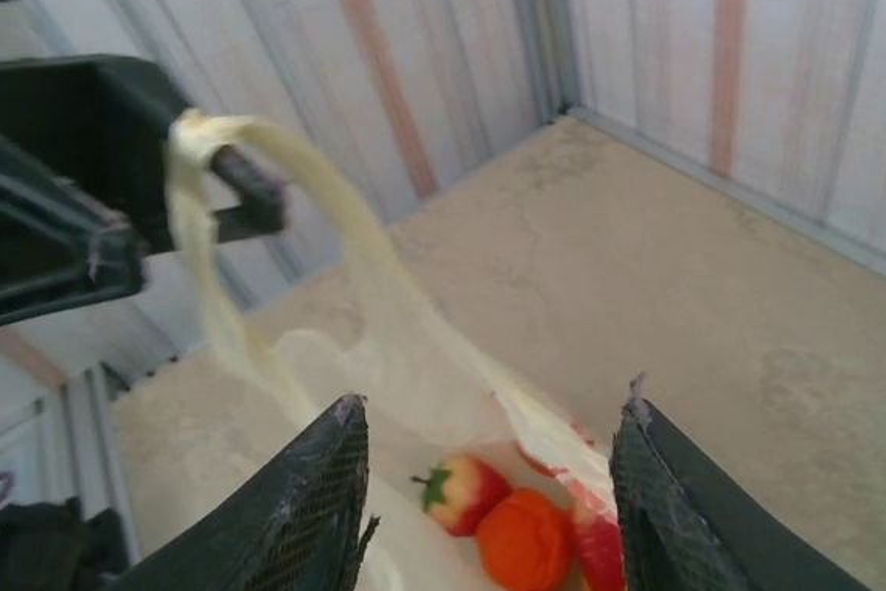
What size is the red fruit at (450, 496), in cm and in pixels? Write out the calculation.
Physical span ~ 5.6 cm
Endpoints: (432, 518), (482, 461)
Apparent span = sqrt((482 - 432)**2 + (518 - 461)**2) = 76 px
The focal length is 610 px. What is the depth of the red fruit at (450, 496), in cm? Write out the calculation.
Depth = focal length * physical span / apparent span = 610 * 5.6 / 76 = 44.9 cm
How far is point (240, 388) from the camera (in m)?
0.671
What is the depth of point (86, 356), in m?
0.737
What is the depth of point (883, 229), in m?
0.619
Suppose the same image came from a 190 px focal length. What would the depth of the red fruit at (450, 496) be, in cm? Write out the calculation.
Depth = focal length * physical span / apparent span = 190 * 5.6 / 76 = 14.0 cm
